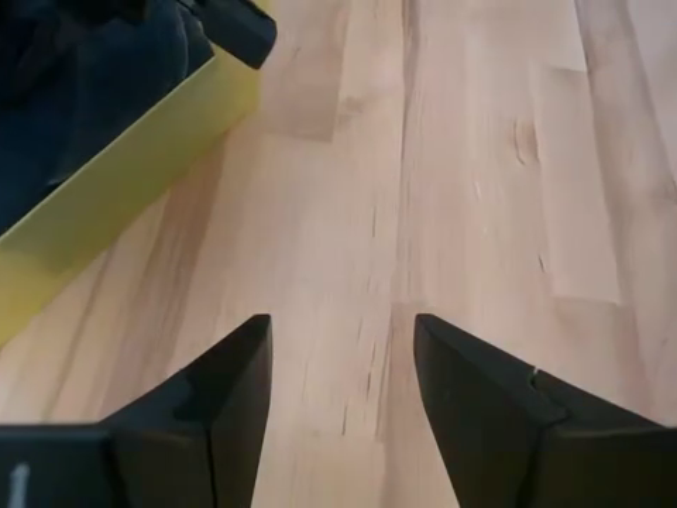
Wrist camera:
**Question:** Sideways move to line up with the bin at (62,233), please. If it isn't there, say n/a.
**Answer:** 126 millimetres left

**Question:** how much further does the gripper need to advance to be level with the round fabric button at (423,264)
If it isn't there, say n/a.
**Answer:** n/a

